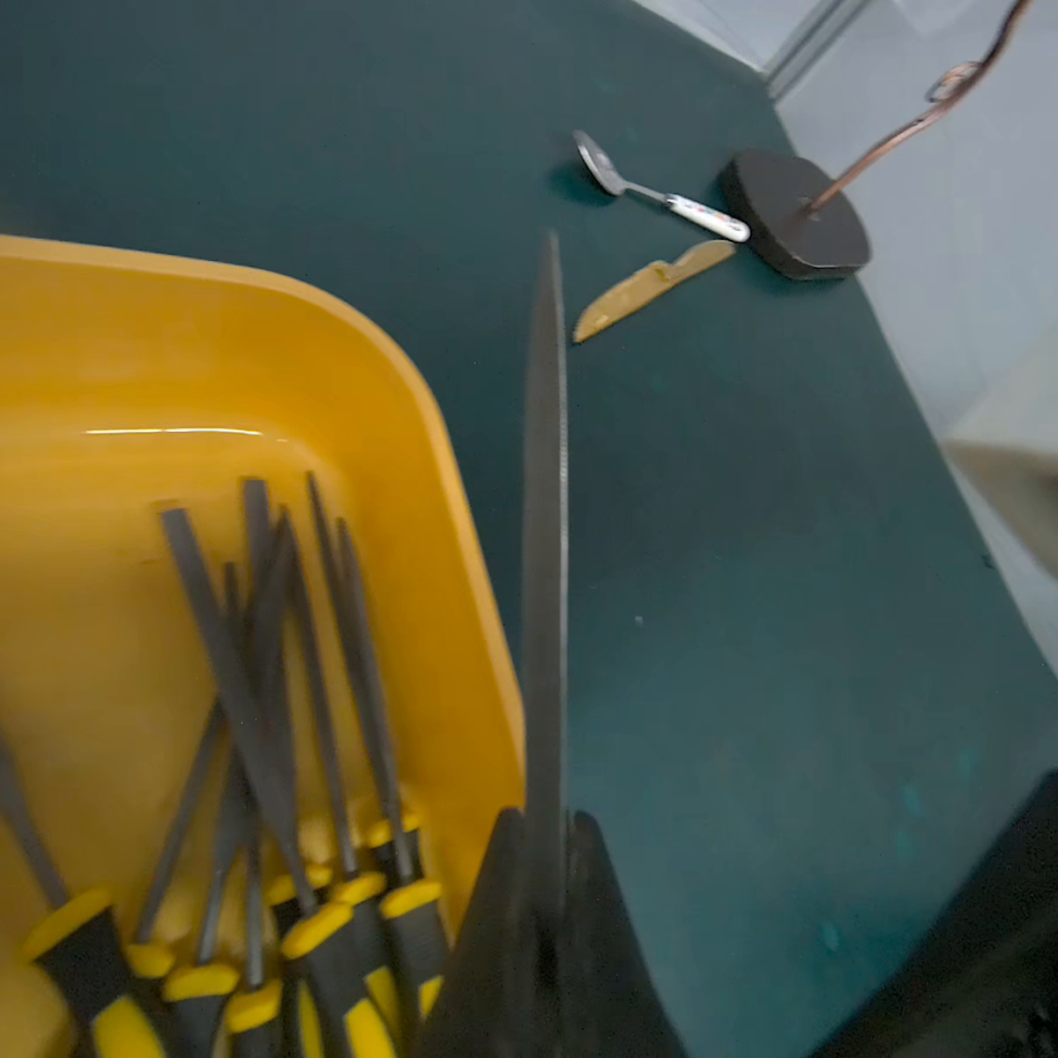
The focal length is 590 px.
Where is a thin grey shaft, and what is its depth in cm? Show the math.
Location: (273, 799)
Opposite edges: (170, 510), (313, 912)
Span in the image = √((313 - 170)² + (912 - 510)²) = 427 px
Actual span ≈ 12.0 cm
Depth = focal length · actual span / span in the image = 590 · 12.0 / 427 = 16.6 cm
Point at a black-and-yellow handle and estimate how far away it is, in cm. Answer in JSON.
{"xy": [127, 1026], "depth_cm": 13.4}
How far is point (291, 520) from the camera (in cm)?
20.6
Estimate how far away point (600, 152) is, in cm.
40.4
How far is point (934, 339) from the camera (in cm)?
60.5
